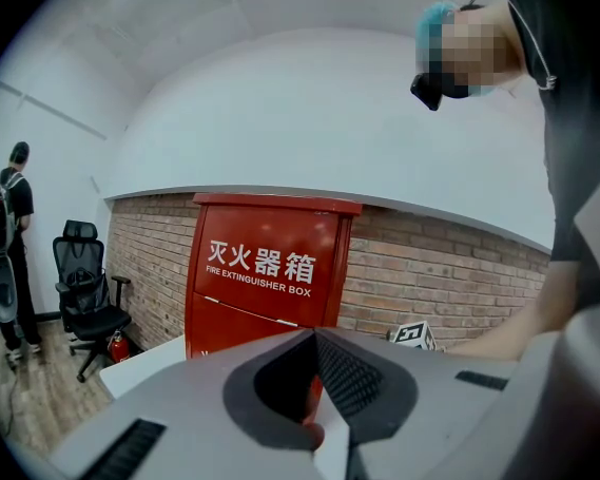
The range from the camera to the surface at column 257, row 251 is 28.0 cm.
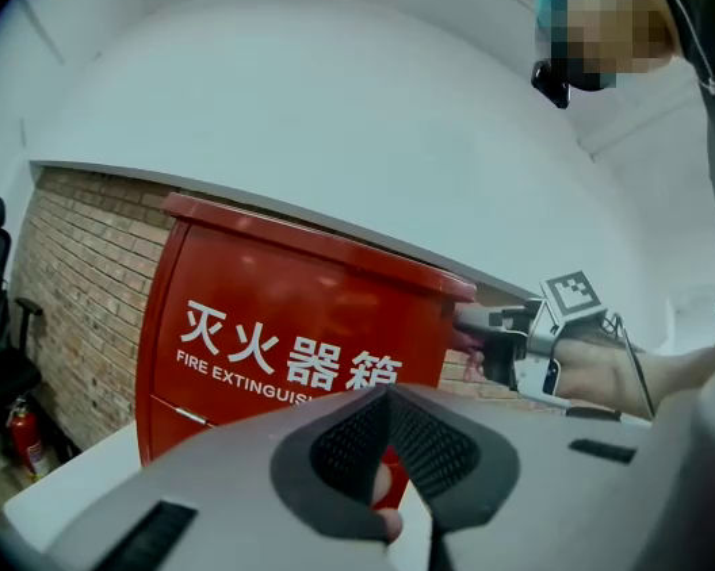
The range from the camera to the surface at column 405, row 444 is 8.7 cm.
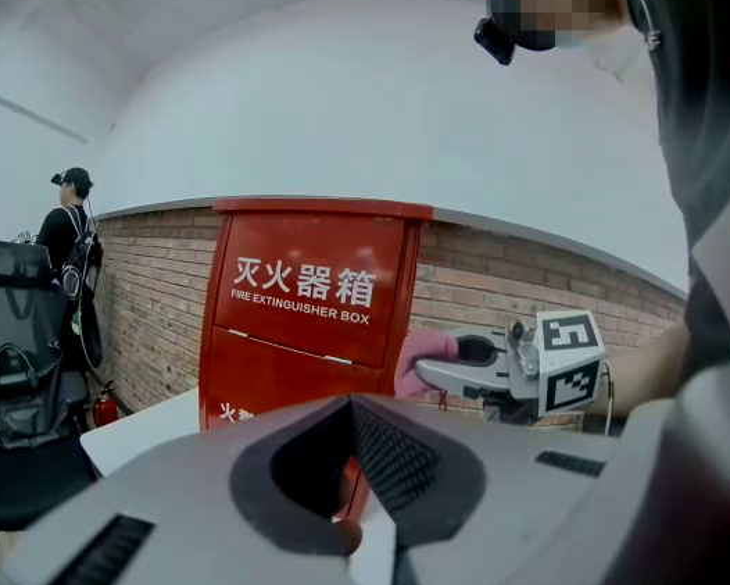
The range from the camera to the surface at column 282, row 398 is 27.9 cm.
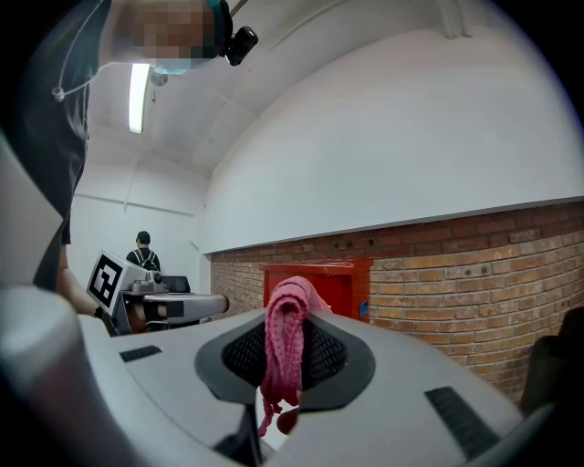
The range from the camera to the surface at column 268, row 156 is 113.9 cm.
